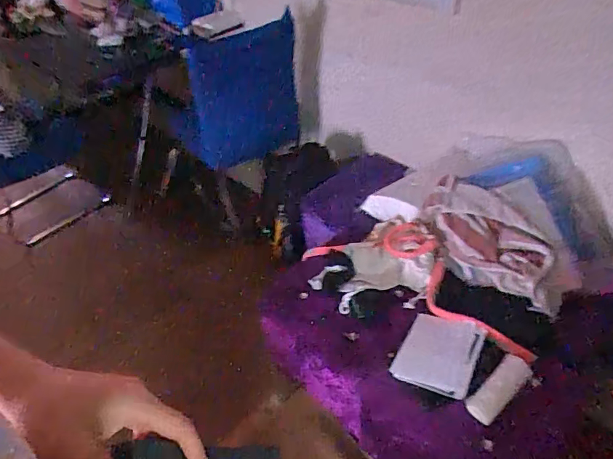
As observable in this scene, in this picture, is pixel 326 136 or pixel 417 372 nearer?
pixel 417 372

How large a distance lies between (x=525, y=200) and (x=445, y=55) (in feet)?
1.631

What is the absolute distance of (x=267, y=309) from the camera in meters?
1.313

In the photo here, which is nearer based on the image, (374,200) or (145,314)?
(145,314)

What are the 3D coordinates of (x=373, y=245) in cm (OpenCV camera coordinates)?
(19.3, 4.5, 131.3)

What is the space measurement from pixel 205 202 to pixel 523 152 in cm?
92.8

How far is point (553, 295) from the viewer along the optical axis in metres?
1.106

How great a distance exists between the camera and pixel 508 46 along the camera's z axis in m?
1.251

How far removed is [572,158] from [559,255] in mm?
278

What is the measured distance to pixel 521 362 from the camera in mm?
1042

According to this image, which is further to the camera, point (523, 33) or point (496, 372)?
point (523, 33)

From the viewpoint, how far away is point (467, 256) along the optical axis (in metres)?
1.205

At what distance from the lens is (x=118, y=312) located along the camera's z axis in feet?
4.129

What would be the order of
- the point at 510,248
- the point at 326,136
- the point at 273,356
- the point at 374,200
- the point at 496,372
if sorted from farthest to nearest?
the point at 326,136, the point at 374,200, the point at 273,356, the point at 510,248, the point at 496,372

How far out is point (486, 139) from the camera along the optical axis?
1.312 metres

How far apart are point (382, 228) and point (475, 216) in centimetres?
25.7

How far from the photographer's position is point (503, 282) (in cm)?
112.3

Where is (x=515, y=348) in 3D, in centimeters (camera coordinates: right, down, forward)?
(49.4, 28.2, 107.7)

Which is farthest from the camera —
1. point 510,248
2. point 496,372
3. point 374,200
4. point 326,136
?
point 326,136

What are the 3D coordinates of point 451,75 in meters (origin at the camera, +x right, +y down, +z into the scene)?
(0.436, -0.461, 1.368)

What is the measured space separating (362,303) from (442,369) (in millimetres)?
285

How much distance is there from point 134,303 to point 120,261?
0.163 m

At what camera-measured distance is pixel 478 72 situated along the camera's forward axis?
1339 mm
